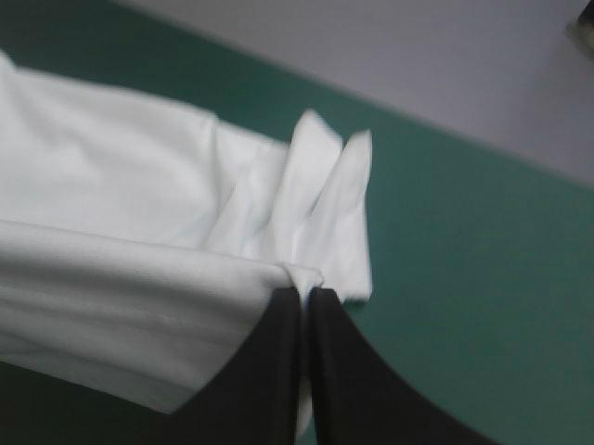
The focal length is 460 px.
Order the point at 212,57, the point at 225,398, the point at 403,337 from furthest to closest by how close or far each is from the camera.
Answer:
the point at 212,57, the point at 403,337, the point at 225,398

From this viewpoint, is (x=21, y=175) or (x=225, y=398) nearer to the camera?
(x=225, y=398)

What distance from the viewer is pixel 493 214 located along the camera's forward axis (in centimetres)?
51.4

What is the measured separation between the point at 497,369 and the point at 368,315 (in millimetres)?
122

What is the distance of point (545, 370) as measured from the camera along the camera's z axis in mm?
418

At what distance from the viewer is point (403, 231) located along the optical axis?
0.476 m

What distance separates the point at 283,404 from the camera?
0.070 m

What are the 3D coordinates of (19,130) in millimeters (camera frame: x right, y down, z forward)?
(-259, -66, 433)

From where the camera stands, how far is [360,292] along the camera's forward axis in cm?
41.7

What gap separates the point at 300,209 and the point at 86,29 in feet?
1.168

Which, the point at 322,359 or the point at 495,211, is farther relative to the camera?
the point at 495,211

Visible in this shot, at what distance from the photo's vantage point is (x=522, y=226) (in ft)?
1.679

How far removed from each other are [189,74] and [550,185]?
454 mm

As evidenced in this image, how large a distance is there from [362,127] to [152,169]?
0.254m

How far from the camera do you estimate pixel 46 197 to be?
405 millimetres

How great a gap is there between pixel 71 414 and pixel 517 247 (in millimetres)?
439

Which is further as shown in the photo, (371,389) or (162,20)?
(162,20)

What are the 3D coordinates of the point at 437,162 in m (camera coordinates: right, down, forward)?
(0.168, -0.046, 0.545)

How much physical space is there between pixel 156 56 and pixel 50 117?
16.0 cm

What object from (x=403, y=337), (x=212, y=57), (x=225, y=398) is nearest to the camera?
(x=225, y=398)

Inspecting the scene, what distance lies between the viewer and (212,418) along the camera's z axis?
0.065 m

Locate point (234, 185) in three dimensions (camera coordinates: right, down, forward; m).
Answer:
(-0.059, -0.015, 0.440)

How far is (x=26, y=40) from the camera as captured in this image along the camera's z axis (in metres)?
0.528
